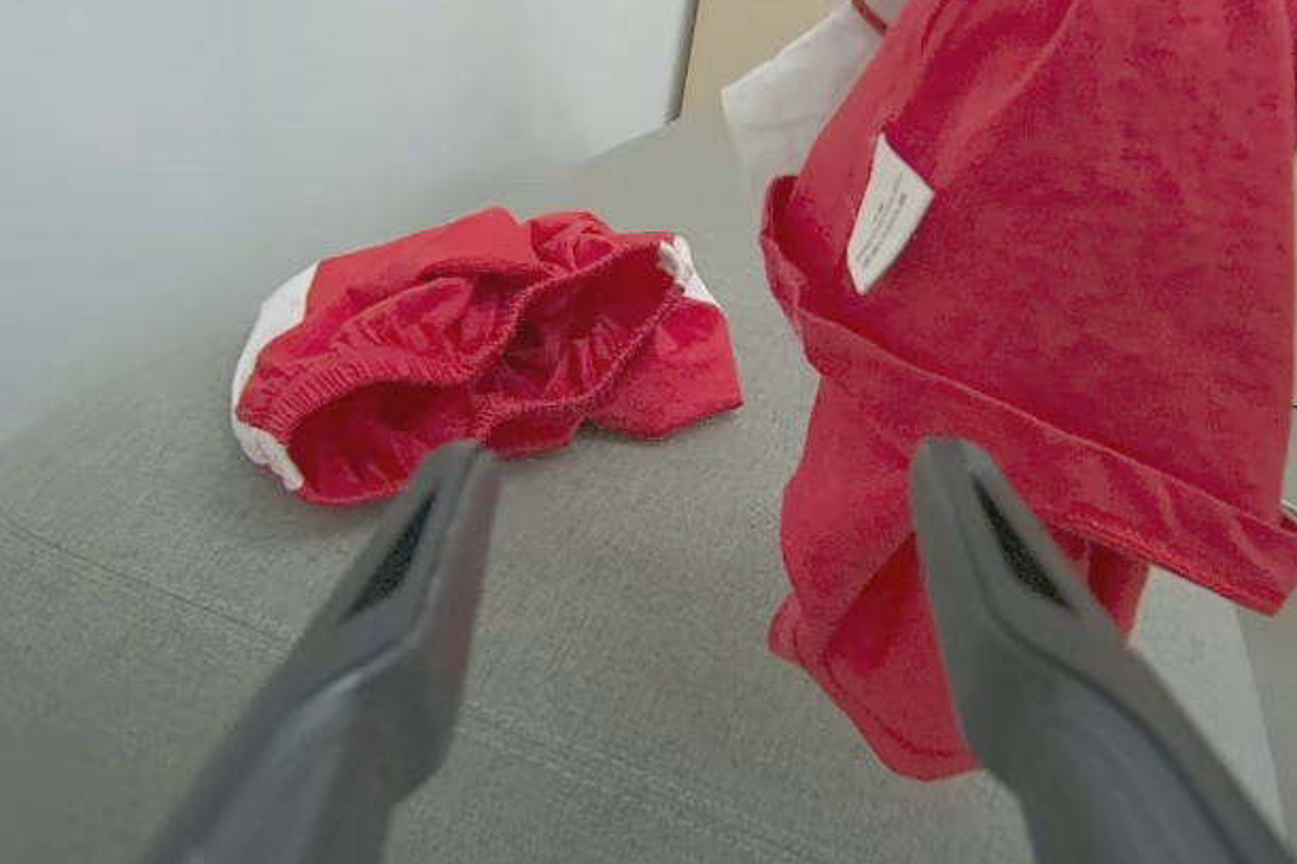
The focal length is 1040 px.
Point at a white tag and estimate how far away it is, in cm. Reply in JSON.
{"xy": [886, 213], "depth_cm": 20.4}
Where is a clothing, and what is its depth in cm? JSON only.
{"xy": [1102, 47], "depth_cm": 18.5}
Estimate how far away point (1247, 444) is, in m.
0.19
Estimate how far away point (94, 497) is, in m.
0.40
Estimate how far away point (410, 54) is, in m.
0.96
